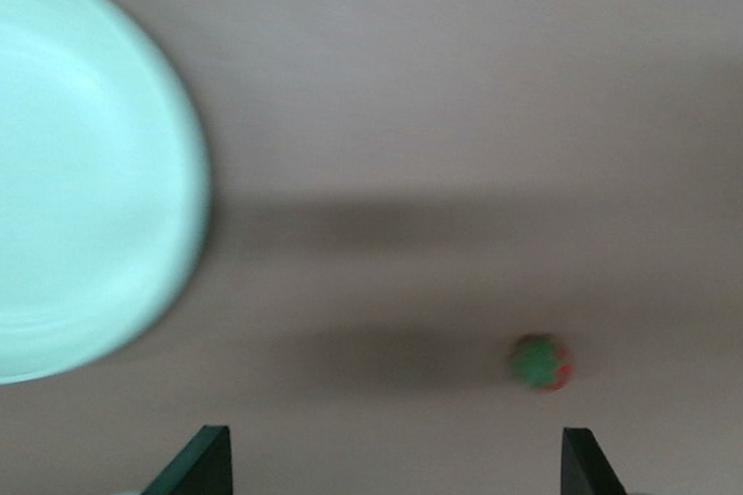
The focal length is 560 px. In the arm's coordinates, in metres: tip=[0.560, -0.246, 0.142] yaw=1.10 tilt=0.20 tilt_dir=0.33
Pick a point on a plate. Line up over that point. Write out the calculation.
Plate: at (54, 163)
Where the gripper would land: (375, 284)
Offset right in the image ≈ -0.149 m
Offset up in the image ≈ 0.071 m
Image right, in the arm's axes = (cos(yaw), sin(yaw)) = (cos(1.10), sin(1.10)) = (0.454, 0.891)
Image up, in the arm's axes = (-sin(yaw), cos(yaw)) = (-0.891, 0.454)
Move = offset right × image right + offset up × image up = -0.149 × (0.454, 0.891) + 0.071 × (-0.891, 0.454) = (-0.131, -0.101) m
Goal = tip + move = (0.560, -0.246) + (-0.131, -0.101) = (0.429, -0.347) m
Distance to move = √((-0.131)² + (-0.101)²) = 0.165 m
Lined up already (within 0.02 m)? 0.165 ≥ 0.02, so no
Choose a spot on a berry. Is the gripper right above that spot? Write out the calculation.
Berry: at (543, 362)
Where the gripper would land: (375, 284)
Offset right in the image ≈ 0.090 m
Offset up in the image ≈ -0.046 m
Image right, in the arm's axes = (cos(yaw), sin(yaw)) = (cos(1.10), sin(1.10)) = (0.454, 0.891)
Image up, in the arm's axes = (-sin(yaw), cos(yaw)) = (-0.891, 0.454)
Move = offset right × image right + offset up × image up = 0.090 × (0.454, 0.891) + (-0.046) × (-0.891, 0.454) = (0.082, 0.059) m
Goal = tip + move = (0.560, -0.246) + (0.082, 0.059) = (0.642, -0.187) m
Distance to move = √(0.082² + 0.059²) = 0.101 m
Lined up (within 0.02 m)? 0.101 ≥ 0.02, so no
